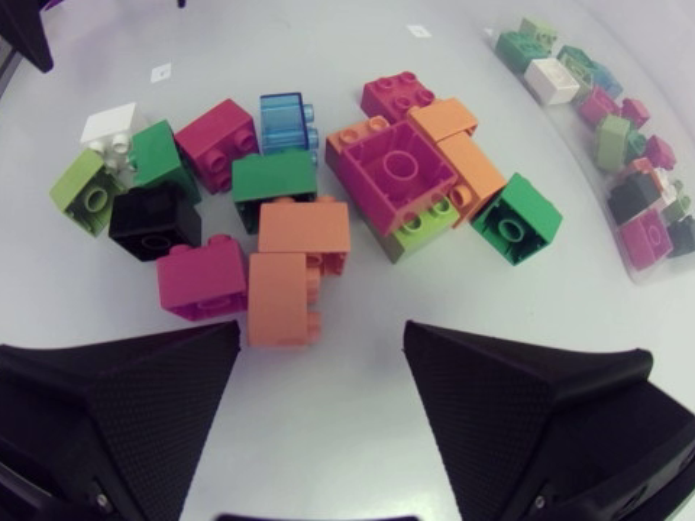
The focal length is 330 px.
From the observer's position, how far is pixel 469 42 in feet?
0.71

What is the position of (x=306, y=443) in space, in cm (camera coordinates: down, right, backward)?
(7.4, -1.5, -11.8)

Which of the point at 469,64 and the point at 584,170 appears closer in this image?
the point at 584,170

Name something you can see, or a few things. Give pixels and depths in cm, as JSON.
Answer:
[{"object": "magenta brick", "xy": [201, 275], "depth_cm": 10.4}, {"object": "orange brick", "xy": [278, 301], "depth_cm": 10.4}]

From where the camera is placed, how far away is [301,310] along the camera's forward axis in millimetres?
104

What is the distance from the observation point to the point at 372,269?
144mm

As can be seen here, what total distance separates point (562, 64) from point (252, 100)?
0.20 metres

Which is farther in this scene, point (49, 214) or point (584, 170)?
point (584, 170)

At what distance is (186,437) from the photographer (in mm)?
69

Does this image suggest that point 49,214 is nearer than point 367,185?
No

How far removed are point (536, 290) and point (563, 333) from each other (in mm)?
29

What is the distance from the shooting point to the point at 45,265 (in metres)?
0.12

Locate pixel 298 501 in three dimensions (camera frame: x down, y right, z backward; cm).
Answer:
(10.0, -1.8, -10.9)

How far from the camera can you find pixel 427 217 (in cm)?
13.2

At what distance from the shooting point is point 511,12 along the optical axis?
0.561 feet

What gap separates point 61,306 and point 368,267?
15.8cm

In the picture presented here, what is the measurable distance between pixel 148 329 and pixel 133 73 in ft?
0.62

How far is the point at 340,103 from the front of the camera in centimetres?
17.5
